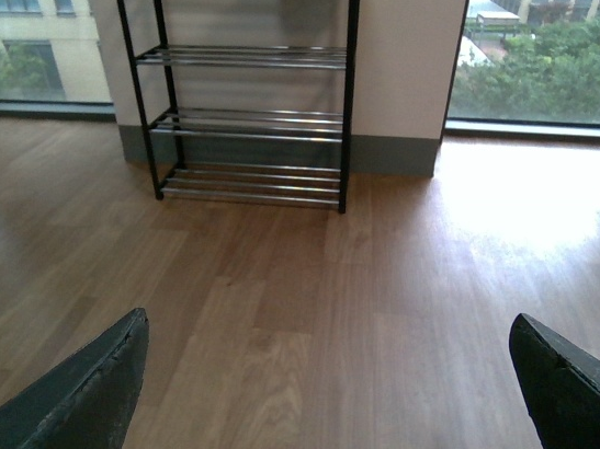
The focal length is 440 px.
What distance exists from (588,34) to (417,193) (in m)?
0.773

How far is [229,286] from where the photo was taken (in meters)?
0.869

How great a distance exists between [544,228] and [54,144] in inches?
59.68

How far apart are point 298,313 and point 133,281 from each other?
13.55 inches

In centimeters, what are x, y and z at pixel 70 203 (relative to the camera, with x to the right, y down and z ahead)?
(-60.0, -5.6, 113.1)

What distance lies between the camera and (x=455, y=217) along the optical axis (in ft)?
3.682

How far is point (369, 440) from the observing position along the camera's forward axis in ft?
1.981

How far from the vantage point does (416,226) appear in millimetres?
1082

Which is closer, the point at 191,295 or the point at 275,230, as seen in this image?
the point at 191,295

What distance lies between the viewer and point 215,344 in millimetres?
743

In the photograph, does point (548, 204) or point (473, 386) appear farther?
point (548, 204)

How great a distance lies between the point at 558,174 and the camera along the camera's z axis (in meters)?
1.342

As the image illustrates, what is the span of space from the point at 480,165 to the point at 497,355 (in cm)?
81.0

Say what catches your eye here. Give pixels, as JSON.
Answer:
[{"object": "rack", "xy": [245, 57]}]

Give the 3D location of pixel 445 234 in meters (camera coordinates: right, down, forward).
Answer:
(0.349, 0.025, 1.049)

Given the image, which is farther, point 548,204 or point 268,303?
point 548,204

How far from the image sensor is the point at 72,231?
3.352 ft

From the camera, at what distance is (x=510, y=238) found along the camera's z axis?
103.8 cm
